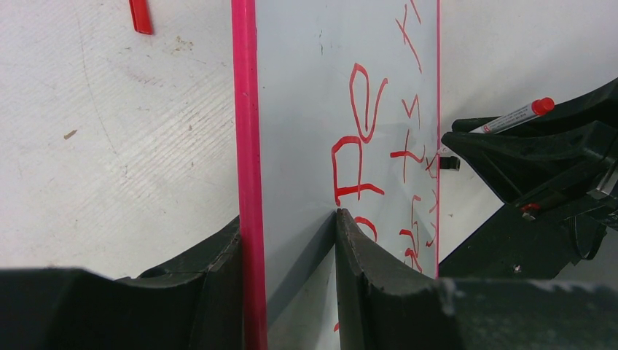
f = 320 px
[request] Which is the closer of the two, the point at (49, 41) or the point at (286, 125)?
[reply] the point at (286, 125)
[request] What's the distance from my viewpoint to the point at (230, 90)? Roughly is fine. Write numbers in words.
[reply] twenty-nine centimetres
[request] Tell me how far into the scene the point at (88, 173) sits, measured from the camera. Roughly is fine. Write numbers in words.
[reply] twenty-eight centimetres
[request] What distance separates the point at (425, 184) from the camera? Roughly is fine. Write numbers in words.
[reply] twenty-nine centimetres
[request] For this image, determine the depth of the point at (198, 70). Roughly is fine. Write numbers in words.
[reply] twenty-nine centimetres
